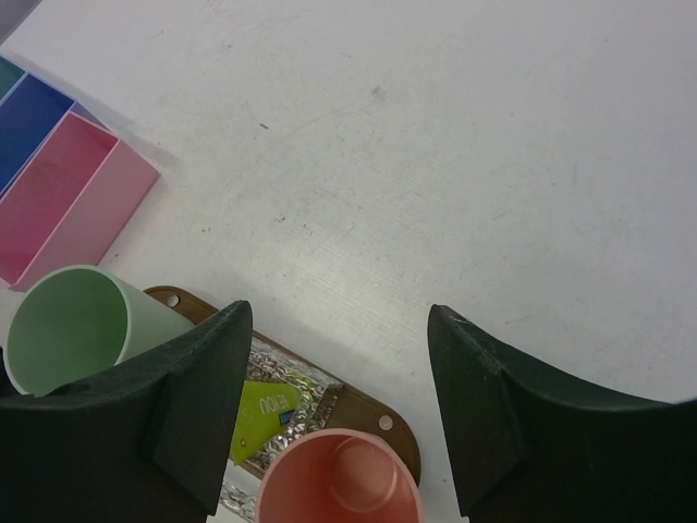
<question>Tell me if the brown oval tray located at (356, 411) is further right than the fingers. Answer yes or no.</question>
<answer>yes</answer>
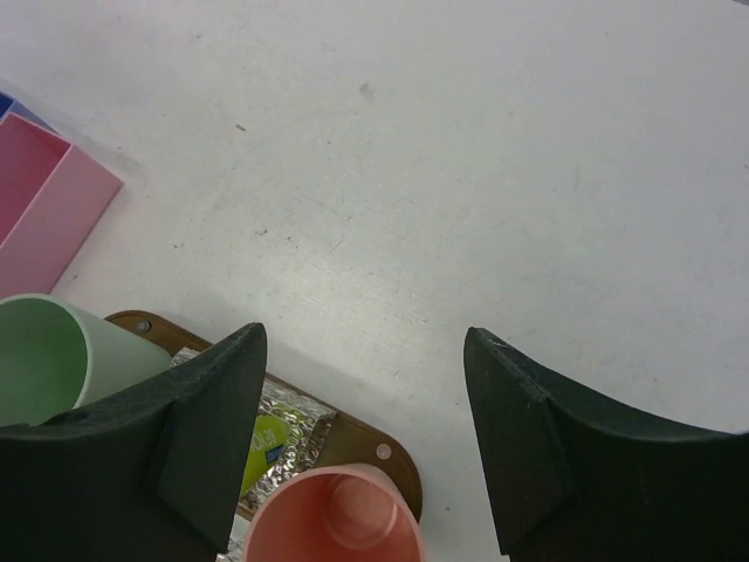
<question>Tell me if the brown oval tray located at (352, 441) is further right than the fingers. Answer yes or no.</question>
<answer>no</answer>
